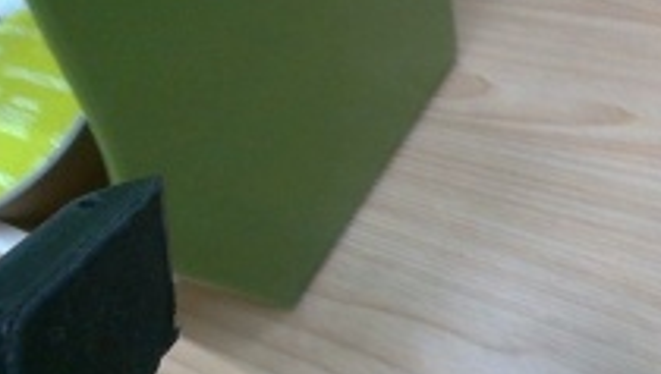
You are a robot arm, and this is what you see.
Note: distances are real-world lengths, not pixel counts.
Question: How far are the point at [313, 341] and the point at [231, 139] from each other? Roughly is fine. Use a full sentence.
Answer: The vector from the point at [313, 341] to the point at [231, 139] has a length of 7 centimeters.

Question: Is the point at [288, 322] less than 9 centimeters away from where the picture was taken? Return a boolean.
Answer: false

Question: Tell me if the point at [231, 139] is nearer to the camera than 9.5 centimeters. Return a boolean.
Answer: false

